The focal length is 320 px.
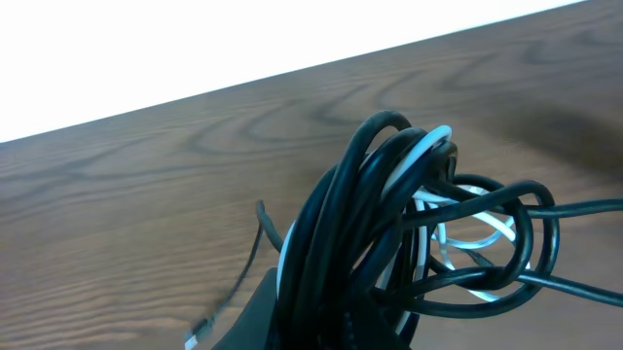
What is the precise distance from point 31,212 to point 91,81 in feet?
0.700

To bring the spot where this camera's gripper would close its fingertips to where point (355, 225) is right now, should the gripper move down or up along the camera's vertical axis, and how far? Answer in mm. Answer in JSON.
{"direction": "up", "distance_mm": 21}

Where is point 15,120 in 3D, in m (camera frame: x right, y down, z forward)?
(-0.479, -0.089, 0.501)

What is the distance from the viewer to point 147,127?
507mm

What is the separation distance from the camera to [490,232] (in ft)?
1.132

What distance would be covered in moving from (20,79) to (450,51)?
637mm

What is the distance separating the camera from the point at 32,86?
455mm

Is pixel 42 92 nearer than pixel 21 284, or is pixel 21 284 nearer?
pixel 21 284

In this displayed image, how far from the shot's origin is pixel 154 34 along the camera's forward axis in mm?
422

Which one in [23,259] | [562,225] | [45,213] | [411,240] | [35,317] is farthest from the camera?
[45,213]

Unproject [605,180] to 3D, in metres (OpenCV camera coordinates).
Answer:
(0.353, 0.006, 0.378)

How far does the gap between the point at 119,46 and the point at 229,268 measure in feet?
1.103

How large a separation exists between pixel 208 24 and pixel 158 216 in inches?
10.63

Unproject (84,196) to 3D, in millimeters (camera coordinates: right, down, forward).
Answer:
(-339, 32, 462)

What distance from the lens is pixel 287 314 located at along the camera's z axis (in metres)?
0.074

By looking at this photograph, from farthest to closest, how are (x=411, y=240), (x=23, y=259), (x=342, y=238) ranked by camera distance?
(x=23, y=259)
(x=411, y=240)
(x=342, y=238)

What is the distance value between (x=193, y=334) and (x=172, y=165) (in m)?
0.236

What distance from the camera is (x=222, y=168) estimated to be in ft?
1.487

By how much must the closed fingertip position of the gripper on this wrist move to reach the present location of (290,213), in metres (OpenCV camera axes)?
(-0.029, 0.015, 0.315)

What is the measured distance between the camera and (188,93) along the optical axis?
522 millimetres

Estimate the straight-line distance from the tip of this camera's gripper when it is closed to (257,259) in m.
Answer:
0.308

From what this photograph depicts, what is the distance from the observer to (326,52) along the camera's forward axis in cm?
50.5

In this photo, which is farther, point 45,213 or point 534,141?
point 45,213

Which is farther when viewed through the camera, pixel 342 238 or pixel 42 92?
pixel 42 92

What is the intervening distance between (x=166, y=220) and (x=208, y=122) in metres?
0.162

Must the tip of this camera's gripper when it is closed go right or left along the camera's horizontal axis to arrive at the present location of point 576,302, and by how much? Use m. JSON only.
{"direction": "right", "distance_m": 0.274}

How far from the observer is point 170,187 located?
1.478 feet
